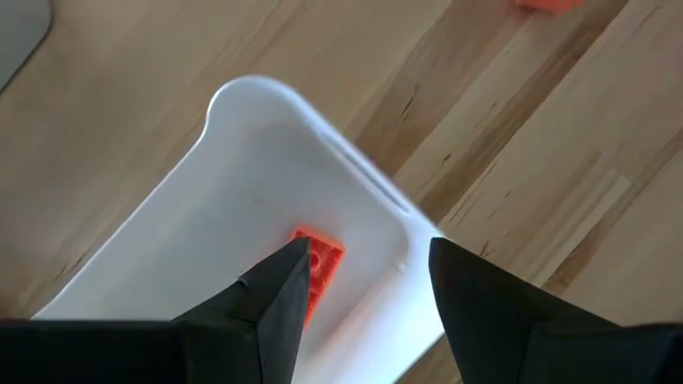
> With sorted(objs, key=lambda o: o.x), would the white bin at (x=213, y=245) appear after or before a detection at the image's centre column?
Before
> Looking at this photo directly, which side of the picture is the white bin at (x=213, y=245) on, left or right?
Left
